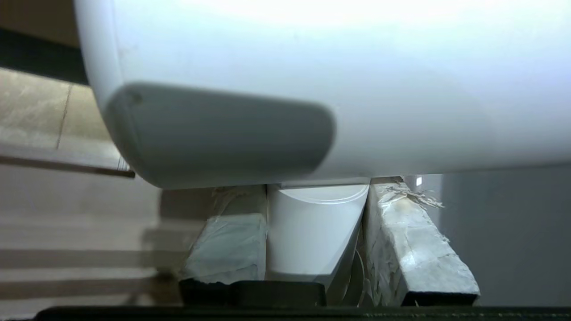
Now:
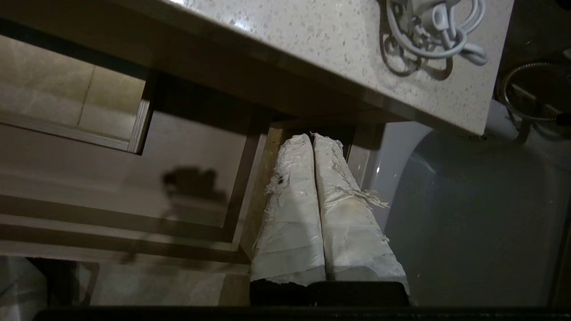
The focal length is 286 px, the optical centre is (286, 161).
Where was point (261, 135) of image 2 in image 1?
hidden
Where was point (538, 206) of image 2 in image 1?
out of view
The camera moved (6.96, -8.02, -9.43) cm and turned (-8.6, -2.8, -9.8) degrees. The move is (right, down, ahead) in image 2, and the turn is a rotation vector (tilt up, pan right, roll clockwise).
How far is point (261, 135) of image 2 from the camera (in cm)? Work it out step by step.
In image 1: hidden, so can't triangulate
Depth by eye: about 71.1 cm
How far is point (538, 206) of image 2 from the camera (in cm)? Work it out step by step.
In image 1: out of view, so can't triangulate
Depth by eye: about 79.2 cm
